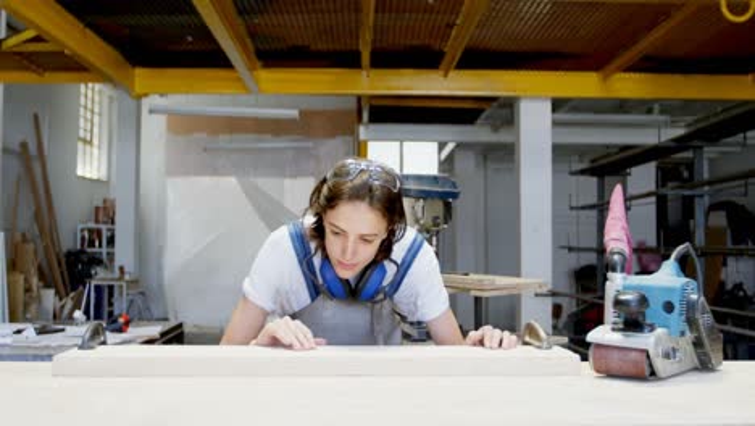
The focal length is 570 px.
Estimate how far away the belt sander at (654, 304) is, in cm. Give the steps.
Edge pixels: (619, 184), (619, 377)
Actual span ≈ 33.8 cm
Span in pixels = 377 − 184 = 193 px
Distance from the camera = focal length × actual span ÷ span in pixels = 570 × 33.8 ÷ 193 = 99.8 cm
